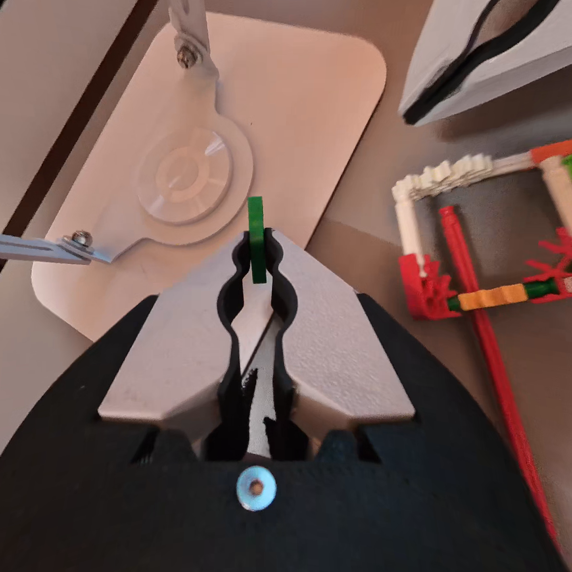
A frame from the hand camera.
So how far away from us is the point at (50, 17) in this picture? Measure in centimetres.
24.2 centimetres
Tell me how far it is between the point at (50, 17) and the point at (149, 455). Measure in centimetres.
36.6 centimetres
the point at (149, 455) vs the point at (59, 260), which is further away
The point at (59, 260)
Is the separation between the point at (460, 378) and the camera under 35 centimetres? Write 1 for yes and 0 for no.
1
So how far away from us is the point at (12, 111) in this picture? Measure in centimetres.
23.6 centimetres
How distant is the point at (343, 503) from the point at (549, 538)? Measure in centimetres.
3.1 centimetres
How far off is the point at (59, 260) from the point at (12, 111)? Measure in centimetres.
19.5 centimetres
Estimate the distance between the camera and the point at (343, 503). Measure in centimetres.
5.0 centimetres
